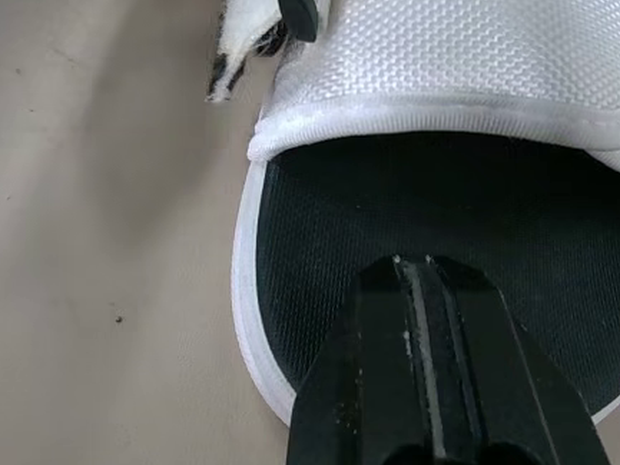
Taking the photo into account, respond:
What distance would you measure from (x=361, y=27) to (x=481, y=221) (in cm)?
4.1

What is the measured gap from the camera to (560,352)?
99mm

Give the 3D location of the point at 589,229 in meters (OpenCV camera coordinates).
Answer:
(0.055, -0.001, 0.104)

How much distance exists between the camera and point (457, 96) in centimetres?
8.0

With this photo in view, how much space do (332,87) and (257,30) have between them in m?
0.016

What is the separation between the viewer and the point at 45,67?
0.123 m

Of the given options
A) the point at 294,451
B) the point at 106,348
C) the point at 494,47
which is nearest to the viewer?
the point at 294,451

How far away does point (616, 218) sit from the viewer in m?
0.106

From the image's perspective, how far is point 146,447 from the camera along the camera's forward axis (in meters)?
0.097

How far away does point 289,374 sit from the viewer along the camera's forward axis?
9.3cm

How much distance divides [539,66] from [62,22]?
0.338ft

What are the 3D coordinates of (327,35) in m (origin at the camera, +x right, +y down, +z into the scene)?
(0.003, -0.030, 0.084)

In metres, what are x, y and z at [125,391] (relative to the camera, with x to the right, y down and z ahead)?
(-0.031, 0.027, 0.100)

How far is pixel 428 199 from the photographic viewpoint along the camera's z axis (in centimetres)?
9.9

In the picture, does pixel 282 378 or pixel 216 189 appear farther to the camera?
pixel 216 189

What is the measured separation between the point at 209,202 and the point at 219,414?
4.1cm

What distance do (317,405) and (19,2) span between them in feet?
0.380

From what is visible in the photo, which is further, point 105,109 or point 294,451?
point 105,109

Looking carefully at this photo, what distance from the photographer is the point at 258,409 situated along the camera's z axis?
0.326 feet

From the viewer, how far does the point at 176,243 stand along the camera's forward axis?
11.1 centimetres

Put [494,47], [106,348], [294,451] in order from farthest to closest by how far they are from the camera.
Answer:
[106,348]
[494,47]
[294,451]
